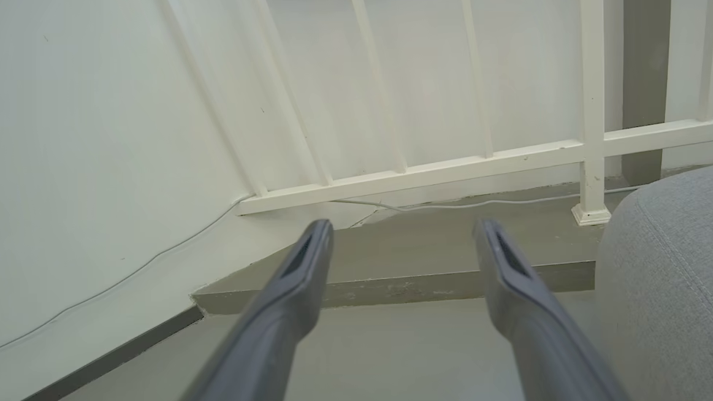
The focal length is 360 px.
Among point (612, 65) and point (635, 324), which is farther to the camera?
point (612, 65)

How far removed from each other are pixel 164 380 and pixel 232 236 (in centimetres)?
36.9

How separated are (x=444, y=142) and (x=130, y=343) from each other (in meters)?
0.986

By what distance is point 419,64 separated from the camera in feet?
3.013

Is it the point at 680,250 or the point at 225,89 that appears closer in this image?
the point at 680,250

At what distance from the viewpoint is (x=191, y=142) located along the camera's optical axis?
2.940ft

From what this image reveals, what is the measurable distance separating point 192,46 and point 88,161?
339 millimetres

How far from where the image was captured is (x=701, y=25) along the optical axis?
0.649 m

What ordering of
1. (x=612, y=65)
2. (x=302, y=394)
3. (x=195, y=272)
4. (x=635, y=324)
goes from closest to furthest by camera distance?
(x=635, y=324), (x=302, y=394), (x=612, y=65), (x=195, y=272)

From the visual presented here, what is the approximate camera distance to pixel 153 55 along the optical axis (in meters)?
0.823

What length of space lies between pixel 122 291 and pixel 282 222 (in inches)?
16.47

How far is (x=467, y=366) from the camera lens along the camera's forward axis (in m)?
0.612

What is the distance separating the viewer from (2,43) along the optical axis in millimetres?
699

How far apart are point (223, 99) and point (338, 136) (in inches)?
12.93

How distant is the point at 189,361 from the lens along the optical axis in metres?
0.867

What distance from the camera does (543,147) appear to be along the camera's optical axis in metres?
0.704

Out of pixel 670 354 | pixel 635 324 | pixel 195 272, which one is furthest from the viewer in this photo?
pixel 195 272

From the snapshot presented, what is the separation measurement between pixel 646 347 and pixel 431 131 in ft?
2.538

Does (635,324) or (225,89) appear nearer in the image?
(635,324)

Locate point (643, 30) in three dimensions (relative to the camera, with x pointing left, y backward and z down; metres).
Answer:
(-0.630, -0.710, -0.376)

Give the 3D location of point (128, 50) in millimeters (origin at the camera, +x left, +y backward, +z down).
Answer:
(492, -800, -325)

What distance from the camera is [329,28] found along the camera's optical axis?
931 millimetres

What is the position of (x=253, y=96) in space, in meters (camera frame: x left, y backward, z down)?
(0.261, -0.937, -0.265)
